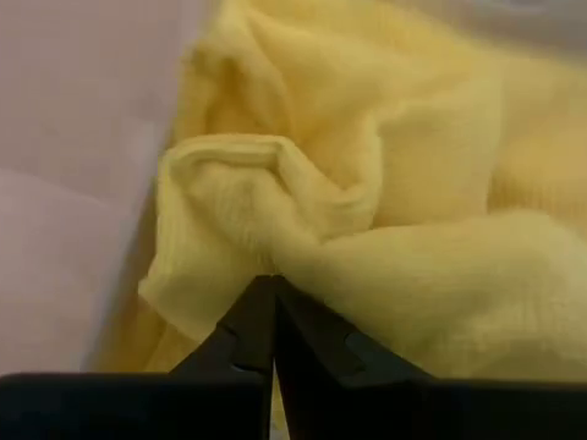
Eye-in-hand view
Pushing the white bin at pixel [5, 183] rightward: does that bring it nearer the image centre? Answer: Yes
The yellow towel at pixel [383, 183] would end up on which side, left or right, if the picture were turned through 180°? Answer: Left
